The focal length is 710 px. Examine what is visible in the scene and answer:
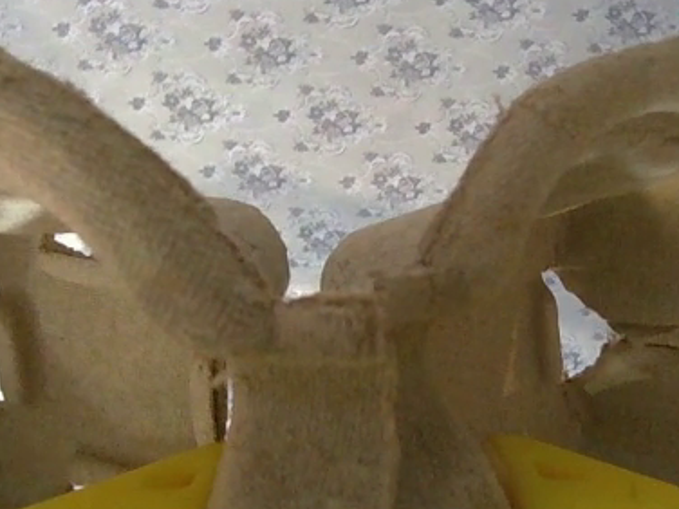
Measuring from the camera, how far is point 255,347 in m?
0.07

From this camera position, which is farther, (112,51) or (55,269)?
(112,51)

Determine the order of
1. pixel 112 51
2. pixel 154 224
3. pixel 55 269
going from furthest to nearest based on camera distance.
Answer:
pixel 112 51 > pixel 55 269 > pixel 154 224

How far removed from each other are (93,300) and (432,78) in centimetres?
56.3

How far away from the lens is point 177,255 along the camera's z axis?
0.06m

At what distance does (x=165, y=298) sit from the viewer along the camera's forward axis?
63 millimetres

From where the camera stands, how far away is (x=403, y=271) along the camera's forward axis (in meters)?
0.07

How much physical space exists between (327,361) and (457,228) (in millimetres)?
18

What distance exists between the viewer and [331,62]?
619mm

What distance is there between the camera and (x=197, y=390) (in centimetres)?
10.4

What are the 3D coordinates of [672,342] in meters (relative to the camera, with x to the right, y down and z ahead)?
(0.054, 0.014, 0.114)

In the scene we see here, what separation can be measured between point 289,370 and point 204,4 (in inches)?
23.11

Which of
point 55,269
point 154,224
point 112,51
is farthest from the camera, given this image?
point 112,51

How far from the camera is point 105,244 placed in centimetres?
6.4

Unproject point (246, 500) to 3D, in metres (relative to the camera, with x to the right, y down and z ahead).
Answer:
(-0.008, 0.022, 0.065)

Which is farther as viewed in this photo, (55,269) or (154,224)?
(55,269)

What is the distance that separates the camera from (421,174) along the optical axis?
662mm

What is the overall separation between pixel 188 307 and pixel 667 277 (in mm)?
79

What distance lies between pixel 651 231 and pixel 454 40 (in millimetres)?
547

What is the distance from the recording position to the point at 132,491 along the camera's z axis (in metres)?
0.08

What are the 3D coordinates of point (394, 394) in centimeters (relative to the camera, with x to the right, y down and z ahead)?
(0.5, 1.3, 6.7)

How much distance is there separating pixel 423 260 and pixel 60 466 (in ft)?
0.25

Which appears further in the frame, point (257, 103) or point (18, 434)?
point (257, 103)
